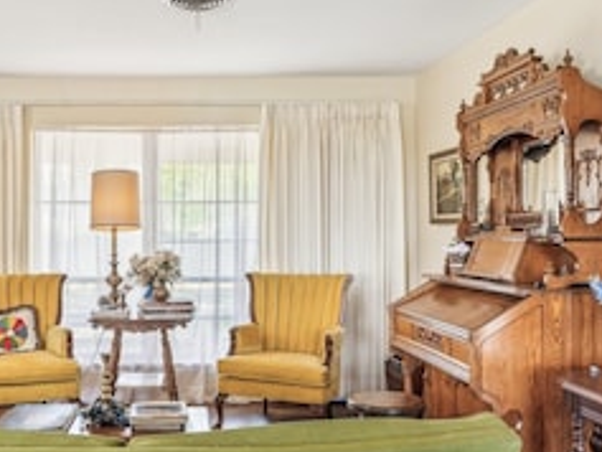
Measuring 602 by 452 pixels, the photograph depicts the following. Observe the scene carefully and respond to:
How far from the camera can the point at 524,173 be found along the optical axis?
3987 mm

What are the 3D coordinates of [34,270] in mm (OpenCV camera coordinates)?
(-1891, 311, 5542)

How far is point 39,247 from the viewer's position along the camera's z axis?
5.57 metres

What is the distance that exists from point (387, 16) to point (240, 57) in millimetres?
1104

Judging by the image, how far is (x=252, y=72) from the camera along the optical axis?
5566mm

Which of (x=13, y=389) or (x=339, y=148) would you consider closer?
(x=13, y=389)

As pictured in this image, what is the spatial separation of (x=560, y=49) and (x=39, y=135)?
136 inches

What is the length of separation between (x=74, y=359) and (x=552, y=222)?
123 inches

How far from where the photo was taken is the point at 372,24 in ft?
14.7

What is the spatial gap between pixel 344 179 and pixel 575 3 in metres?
2.32

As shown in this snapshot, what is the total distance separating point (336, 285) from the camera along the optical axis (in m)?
5.31

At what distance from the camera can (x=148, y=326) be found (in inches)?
183

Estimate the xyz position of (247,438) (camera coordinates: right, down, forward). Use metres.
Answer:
(-0.12, 0.47, 1.75)

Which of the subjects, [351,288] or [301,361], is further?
[351,288]

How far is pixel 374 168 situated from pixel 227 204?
1.06m

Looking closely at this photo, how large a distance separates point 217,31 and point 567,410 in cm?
263

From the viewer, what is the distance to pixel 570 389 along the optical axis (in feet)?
8.97

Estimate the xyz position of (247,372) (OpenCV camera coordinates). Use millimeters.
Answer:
(-327, 873, 4770)

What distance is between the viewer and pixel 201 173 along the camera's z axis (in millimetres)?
5791

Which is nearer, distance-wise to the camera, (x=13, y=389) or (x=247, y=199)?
(x=13, y=389)

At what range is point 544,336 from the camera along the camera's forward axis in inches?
123
